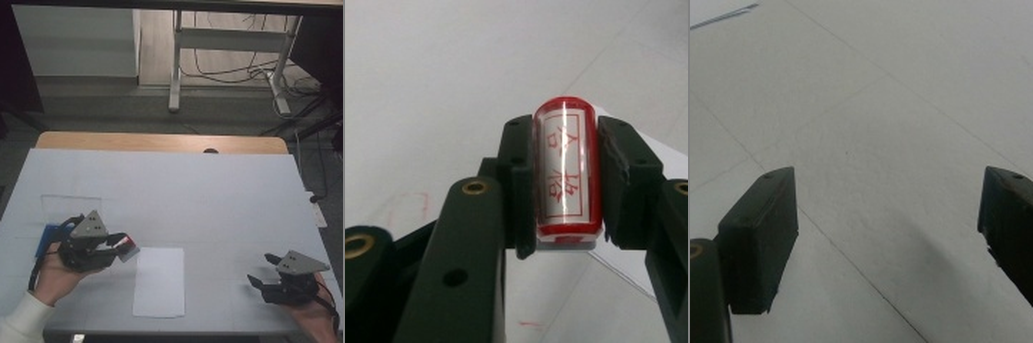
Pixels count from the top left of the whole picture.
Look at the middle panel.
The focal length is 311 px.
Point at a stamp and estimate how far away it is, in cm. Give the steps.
Location: (567, 172)
Edges: (564, 97), (569, 242)
Size in the image = √((569 - 564)² + (242 - 97)²) = 145 px
Physical size ≈ 4.9 cm
Depth = focal length · physical size / size in the image = 311 · 4.9 / 145 = 10.5 cm
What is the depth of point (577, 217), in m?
0.098
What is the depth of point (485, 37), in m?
0.302
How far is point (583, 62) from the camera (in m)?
0.290
